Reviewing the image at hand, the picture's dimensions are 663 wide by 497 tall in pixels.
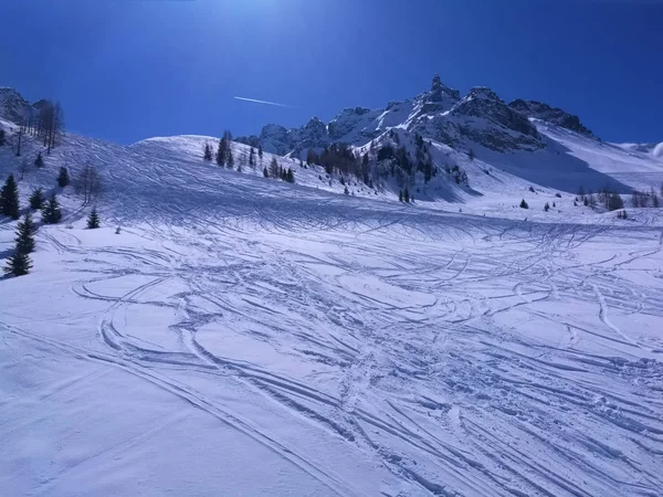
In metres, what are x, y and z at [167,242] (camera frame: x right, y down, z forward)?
(-9.21, -0.34, 19.19)

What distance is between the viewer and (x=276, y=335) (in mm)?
7844

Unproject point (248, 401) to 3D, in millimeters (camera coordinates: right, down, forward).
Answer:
(-1281, 2350, 5250)

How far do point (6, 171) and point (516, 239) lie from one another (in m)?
48.5

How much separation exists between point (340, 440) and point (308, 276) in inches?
347

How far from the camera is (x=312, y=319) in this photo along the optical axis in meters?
8.93

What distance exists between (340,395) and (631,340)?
7805 millimetres

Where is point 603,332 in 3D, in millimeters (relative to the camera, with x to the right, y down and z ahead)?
(7121, 2210, 8938)

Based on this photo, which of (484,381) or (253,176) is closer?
(484,381)

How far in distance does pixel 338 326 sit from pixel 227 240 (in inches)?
555

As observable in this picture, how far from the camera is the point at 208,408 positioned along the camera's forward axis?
5012 millimetres

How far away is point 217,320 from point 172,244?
11.9m

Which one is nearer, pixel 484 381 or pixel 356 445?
pixel 356 445

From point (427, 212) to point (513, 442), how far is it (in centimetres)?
3134

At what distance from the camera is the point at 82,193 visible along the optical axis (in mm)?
32562

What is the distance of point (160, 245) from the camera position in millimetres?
18031

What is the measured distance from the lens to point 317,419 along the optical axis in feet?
16.4

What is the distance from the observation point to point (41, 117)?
2024 inches

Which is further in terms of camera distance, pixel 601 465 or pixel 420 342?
pixel 420 342

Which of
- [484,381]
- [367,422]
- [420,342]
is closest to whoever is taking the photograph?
[367,422]

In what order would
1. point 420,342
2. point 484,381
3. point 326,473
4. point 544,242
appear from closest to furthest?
point 326,473 < point 484,381 < point 420,342 < point 544,242

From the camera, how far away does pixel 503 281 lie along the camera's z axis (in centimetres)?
1434

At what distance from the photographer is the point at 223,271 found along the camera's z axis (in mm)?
13586
